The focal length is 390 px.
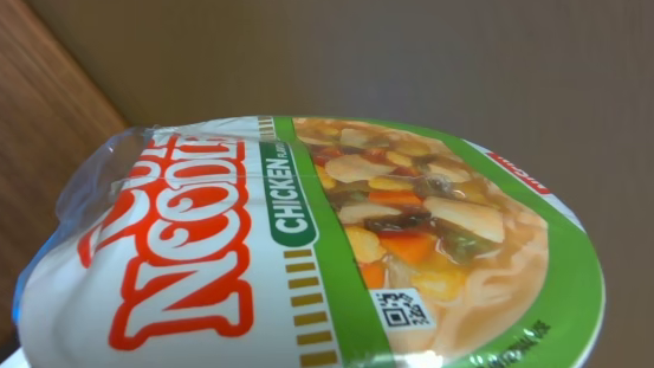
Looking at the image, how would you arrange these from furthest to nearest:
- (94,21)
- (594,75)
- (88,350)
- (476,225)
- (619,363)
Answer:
(619,363)
(94,21)
(594,75)
(476,225)
(88,350)

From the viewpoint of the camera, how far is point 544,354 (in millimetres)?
67

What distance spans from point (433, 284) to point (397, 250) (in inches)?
0.41

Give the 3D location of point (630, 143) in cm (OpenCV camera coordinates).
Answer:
(12.7, -1.7, 16.4)

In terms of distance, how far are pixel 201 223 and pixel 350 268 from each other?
0.034m

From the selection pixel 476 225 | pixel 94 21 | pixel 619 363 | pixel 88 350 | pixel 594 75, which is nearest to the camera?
pixel 88 350

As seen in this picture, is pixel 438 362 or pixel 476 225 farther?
pixel 476 225

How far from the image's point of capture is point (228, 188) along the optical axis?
0.317 ft

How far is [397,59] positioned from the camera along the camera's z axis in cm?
17.2

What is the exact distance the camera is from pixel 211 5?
0.597 feet

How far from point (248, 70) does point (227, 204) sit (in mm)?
127

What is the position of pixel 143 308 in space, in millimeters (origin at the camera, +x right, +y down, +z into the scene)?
(-32, 22, 65)

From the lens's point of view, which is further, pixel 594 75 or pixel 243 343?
pixel 594 75

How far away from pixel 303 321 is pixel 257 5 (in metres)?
0.156

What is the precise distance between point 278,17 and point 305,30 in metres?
0.014

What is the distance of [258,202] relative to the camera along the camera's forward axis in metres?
0.092

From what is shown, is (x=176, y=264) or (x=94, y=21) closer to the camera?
(x=176, y=264)

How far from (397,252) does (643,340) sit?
23.1 centimetres

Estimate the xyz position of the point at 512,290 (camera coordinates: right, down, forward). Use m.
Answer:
(0.036, 0.021, 0.077)

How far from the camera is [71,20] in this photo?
0.211 metres

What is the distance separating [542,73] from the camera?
15.8 cm

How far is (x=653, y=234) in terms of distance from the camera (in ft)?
0.610

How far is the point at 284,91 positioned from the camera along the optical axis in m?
0.200
